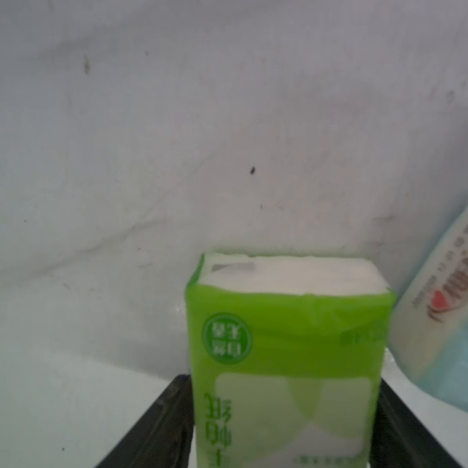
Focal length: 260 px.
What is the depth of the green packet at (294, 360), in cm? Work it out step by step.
Actual span: about 4.8 cm
Endpoints: (190, 360), (382, 360)
Span in pixels = 382 - 190 = 192 px
Distance from the camera = focal length * actual span / span in pixels = 260 * 4.8 / 192 = 6.5 cm
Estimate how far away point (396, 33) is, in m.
0.063
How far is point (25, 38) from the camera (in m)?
0.065
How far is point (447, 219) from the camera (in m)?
0.077
